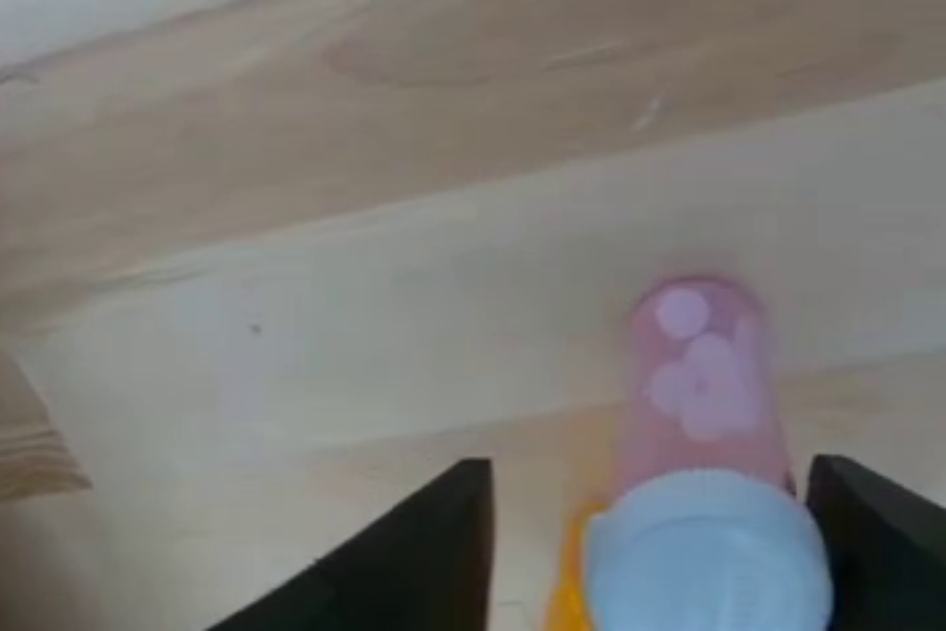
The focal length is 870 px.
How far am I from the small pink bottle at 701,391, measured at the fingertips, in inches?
Estimated at 0.6 in.
